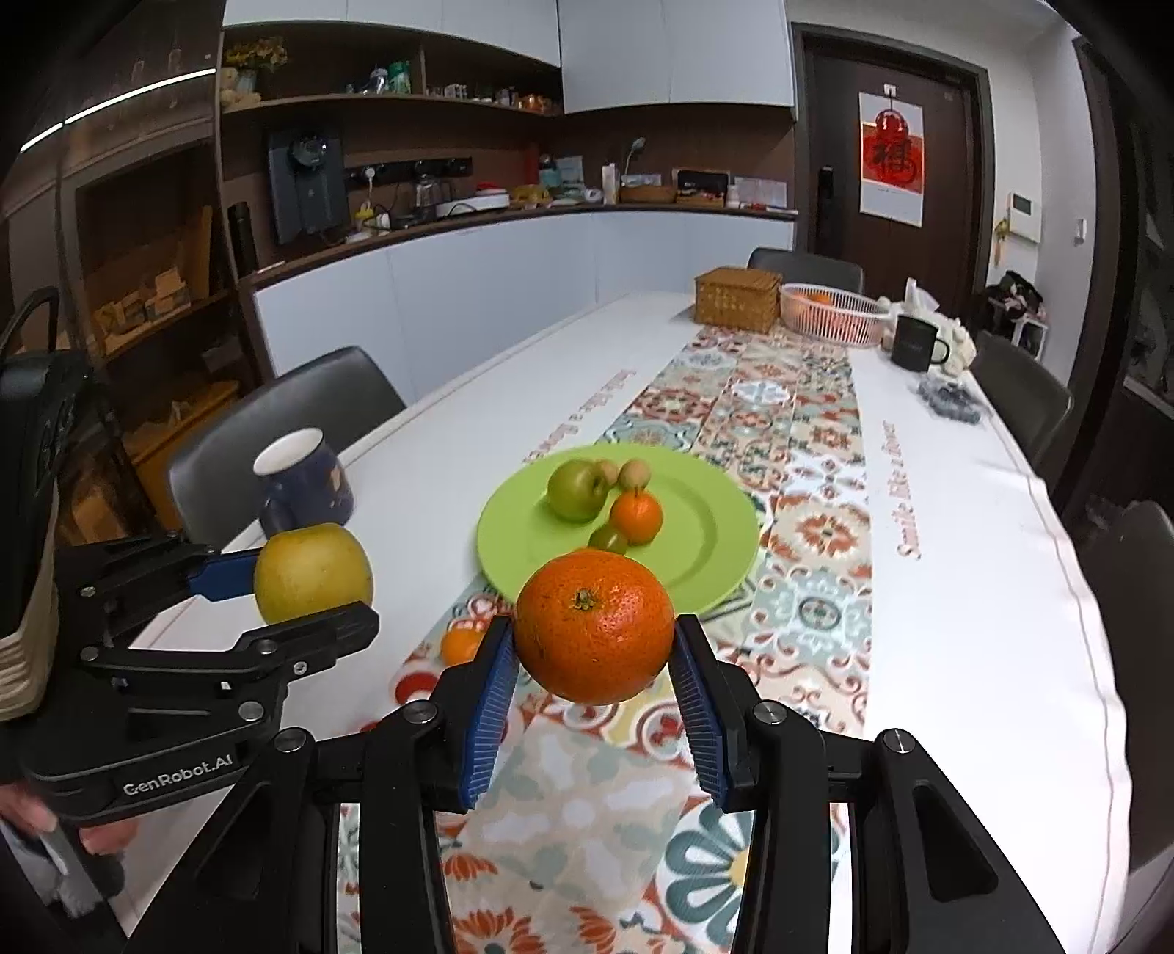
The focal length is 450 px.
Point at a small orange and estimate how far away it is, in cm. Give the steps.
Position in the image: (637, 514)
Edge pixels: (619, 497), (657, 534)
Size in the image = sqrt((657 - 619)**2 + (534 - 497)**2) = 53 px
Physical size ~ 4.0 cm
Distance = focal length * physical size / size in the image = 450 * 4.0 / 53 = 34.0 cm
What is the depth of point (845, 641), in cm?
26.6
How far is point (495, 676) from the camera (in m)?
0.091
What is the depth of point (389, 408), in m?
0.612
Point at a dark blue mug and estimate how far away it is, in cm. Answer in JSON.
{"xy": [299, 472], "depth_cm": 33.5}
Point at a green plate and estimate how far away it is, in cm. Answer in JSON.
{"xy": [703, 551], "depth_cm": 33.6}
